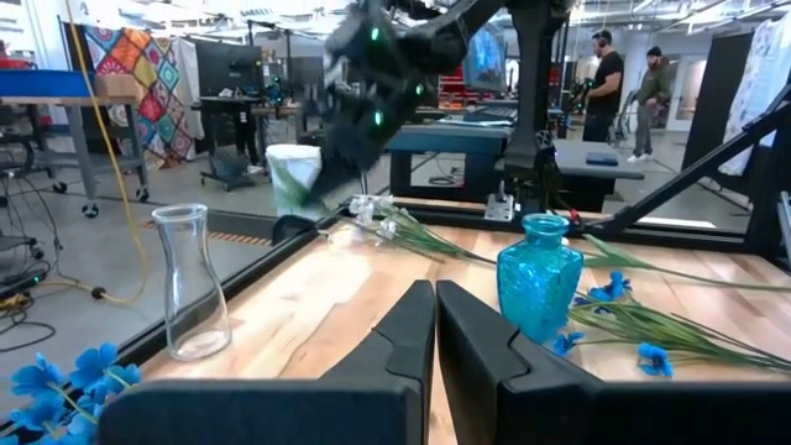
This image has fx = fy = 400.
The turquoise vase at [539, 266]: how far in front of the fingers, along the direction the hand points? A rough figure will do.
256 mm.
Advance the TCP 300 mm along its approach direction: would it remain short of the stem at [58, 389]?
No.
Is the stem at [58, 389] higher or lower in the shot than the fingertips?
Lower.
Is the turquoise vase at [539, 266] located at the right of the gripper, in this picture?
Yes.
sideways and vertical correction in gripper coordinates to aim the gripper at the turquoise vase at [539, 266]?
126 mm to the right, 114 mm down.
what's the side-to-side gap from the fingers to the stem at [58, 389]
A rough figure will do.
245 mm to the left.
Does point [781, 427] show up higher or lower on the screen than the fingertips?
Lower.
